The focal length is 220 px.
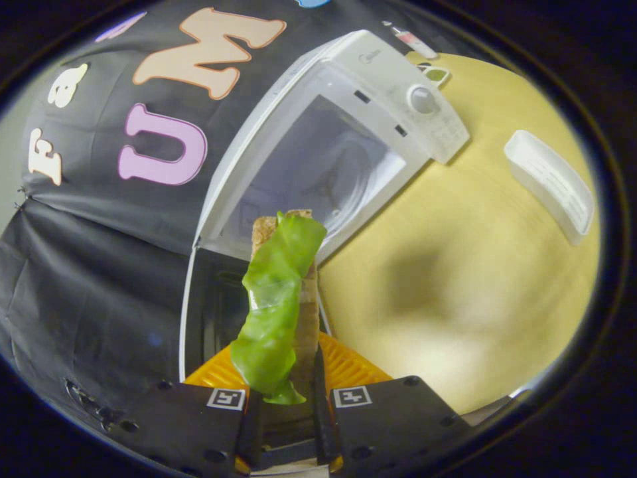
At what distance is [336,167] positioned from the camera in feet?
1.38

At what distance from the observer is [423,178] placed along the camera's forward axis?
31.0 cm

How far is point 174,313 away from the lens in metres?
0.62

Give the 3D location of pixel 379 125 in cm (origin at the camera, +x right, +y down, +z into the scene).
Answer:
(8.4, -16.2, 23.0)

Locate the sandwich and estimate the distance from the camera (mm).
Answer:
(283, 299), 96 mm

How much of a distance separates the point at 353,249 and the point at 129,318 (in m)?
0.85

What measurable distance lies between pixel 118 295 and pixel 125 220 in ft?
1.12

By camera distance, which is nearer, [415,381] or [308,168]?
[415,381]

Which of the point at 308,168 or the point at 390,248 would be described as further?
the point at 308,168

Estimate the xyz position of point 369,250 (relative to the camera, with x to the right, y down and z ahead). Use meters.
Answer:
(0.089, 0.022, 0.359)

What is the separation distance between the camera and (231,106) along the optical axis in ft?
1.38

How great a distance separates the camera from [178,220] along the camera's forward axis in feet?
2.19

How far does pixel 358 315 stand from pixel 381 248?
13.0cm

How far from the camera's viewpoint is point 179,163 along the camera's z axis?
50.0 cm

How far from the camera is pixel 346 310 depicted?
352 millimetres

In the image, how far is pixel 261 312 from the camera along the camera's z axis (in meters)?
0.09

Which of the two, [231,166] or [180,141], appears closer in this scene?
[231,166]
